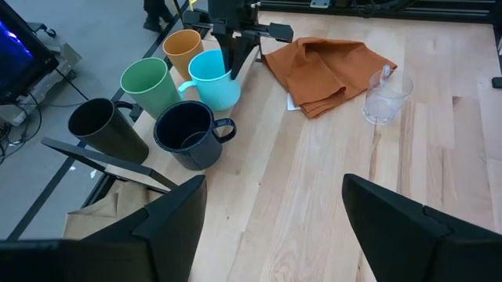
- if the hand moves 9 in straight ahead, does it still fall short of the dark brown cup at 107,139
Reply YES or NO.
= YES
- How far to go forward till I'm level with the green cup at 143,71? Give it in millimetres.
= 387
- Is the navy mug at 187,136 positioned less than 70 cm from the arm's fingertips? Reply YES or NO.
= YES
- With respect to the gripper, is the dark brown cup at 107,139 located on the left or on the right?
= left
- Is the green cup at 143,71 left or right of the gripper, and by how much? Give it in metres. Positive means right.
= -0.213
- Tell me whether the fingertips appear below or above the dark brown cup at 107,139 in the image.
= below
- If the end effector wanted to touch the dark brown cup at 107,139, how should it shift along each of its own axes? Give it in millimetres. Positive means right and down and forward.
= (-244, 77, 283)
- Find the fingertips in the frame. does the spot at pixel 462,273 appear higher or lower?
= lower
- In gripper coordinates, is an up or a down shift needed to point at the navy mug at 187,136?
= down
